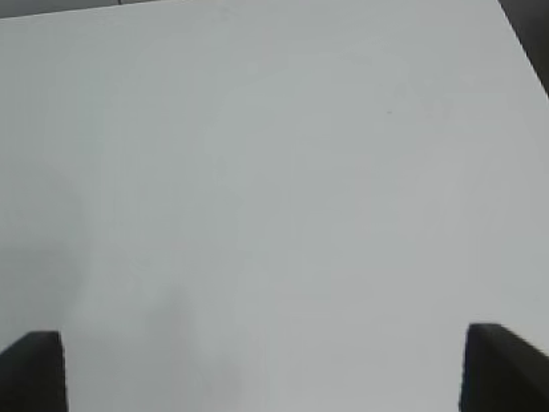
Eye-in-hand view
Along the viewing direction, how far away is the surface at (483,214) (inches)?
17.4 in

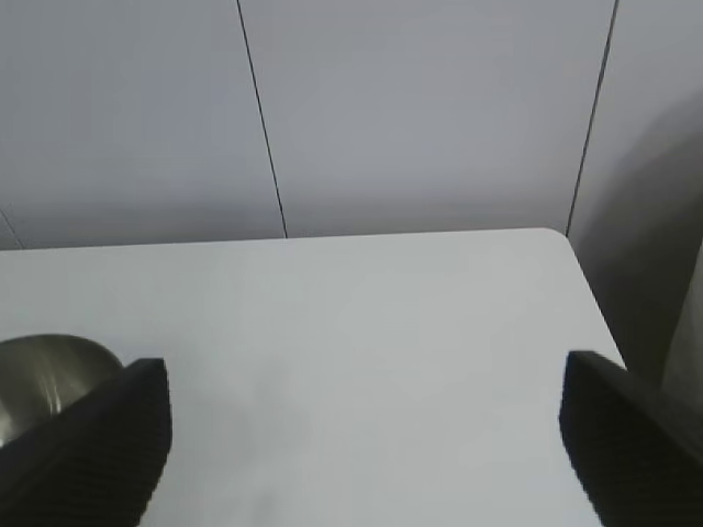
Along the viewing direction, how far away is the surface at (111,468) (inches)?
3.8 in

